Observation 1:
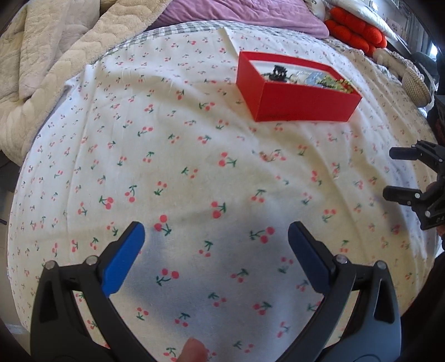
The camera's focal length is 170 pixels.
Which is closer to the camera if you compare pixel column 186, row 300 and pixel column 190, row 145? pixel column 186, row 300
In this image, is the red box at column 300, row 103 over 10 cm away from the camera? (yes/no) yes
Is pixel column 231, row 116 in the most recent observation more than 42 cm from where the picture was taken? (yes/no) no
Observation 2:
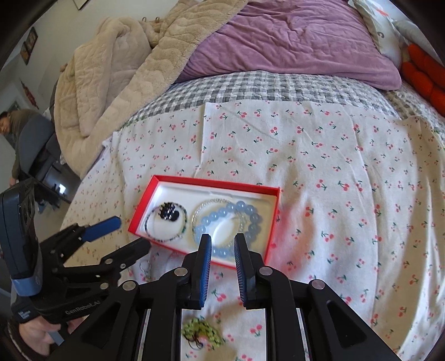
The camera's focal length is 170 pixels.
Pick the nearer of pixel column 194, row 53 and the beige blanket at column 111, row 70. pixel column 194, row 53
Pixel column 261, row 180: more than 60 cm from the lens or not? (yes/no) no
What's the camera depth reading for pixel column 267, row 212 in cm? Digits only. 18.3
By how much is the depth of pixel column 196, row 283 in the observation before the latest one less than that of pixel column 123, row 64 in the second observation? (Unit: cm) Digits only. 39.1
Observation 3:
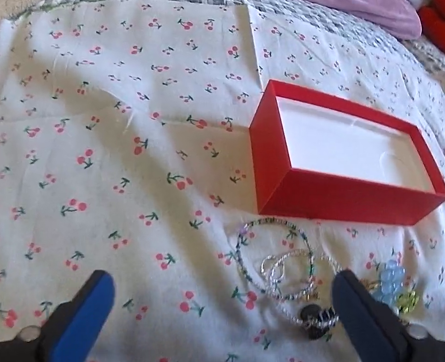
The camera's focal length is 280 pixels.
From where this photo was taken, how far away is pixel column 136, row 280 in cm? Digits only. 15.5
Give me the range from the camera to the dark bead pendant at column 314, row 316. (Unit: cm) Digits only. 16.6
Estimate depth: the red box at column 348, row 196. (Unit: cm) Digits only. 18.7
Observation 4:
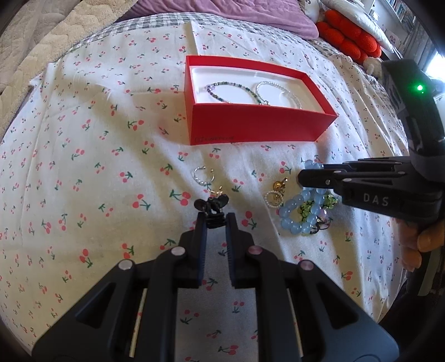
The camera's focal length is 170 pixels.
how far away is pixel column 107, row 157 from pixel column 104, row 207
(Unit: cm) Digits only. 5.0
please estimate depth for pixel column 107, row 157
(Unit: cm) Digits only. 14.5
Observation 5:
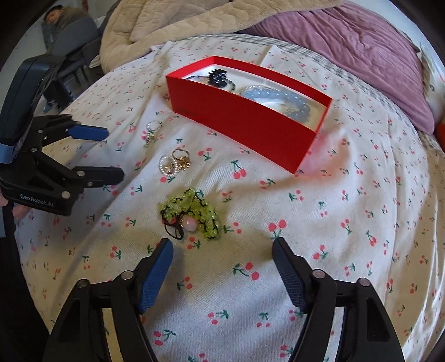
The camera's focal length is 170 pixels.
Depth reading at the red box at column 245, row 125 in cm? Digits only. 15.2
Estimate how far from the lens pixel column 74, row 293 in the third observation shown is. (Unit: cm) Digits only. 14.3
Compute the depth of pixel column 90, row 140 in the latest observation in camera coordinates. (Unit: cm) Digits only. 17.8
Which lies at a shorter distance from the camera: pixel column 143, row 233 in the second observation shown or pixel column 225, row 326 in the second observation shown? pixel column 225, row 326 in the second observation shown
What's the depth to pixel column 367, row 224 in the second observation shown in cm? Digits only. 16.4
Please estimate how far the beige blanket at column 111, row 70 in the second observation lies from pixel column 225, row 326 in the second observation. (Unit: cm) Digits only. 89.3
